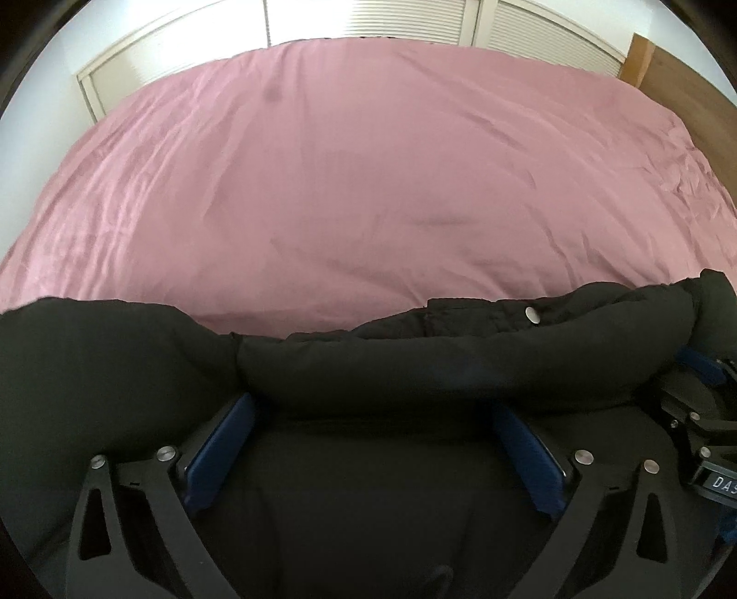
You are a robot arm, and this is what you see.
Point (x=210, y=203) nearer to the lens than point (x=140, y=293)? (Y/N) N
Point (x=299, y=404) nearer to the lens than point (x=267, y=208)? (Y/N) Y
Point (x=270, y=267) nearer to the lens than point (x=484, y=179)? (Y/N) Y
For the log: distance between point (x=140, y=293) and point (x=267, y=208) in m? Digits only. 0.124
How far from the camera would you say point (x=240, y=172) is in m? Digits only. 0.225
